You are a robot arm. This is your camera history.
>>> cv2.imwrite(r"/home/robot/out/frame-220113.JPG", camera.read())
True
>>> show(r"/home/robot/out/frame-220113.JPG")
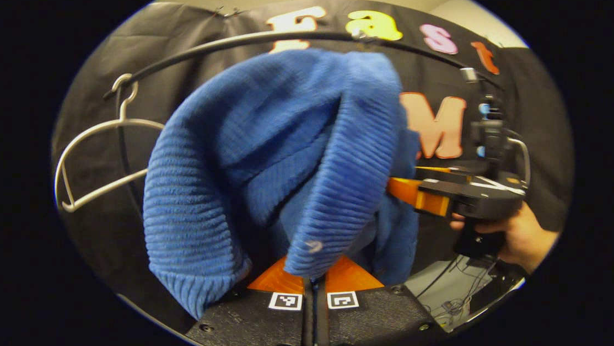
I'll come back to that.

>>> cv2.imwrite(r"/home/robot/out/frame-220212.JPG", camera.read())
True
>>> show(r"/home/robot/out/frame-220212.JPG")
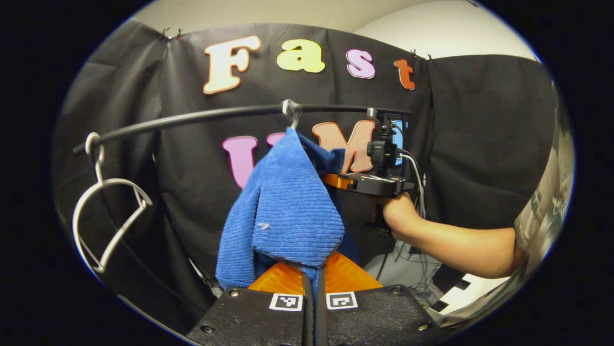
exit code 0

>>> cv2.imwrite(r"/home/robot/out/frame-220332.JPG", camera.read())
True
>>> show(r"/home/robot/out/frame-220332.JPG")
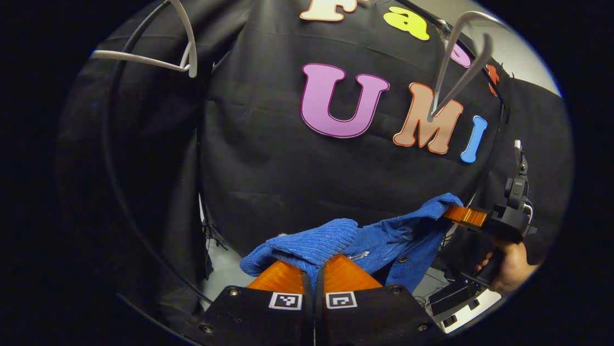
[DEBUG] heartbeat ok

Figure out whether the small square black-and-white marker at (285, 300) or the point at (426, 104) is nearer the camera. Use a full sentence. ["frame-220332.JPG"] The small square black-and-white marker at (285, 300) is nearer the lens.
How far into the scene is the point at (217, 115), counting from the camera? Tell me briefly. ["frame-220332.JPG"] Depth: 53.7 cm.
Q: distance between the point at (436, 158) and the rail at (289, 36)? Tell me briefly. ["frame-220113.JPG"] About 68.0 cm.
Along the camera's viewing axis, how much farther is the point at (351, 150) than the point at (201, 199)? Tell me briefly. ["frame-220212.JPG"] 15.4 cm, approximately.
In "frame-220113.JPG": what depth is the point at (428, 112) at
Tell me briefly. 50.3 cm from the camera.
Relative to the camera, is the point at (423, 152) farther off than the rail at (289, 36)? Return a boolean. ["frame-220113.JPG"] true
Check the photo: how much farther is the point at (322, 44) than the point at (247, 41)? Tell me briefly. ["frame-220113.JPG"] by 35.2 cm
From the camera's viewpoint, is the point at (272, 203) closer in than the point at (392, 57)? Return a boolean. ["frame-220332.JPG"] false
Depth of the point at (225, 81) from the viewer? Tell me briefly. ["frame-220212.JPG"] I'd say 59.2 cm.
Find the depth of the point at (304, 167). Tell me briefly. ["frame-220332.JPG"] The point at (304, 167) sits about 65.2 cm away.
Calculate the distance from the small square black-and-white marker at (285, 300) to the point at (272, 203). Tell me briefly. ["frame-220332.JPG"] Estimated: 66.3 cm.
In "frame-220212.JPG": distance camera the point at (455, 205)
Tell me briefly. That's 81.1 cm.
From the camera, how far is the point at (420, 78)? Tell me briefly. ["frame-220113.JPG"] Approximately 47.4 cm.
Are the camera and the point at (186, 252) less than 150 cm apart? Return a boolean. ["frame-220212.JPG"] true
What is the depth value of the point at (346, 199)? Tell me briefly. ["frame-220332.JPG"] 72.0 cm, roughly.
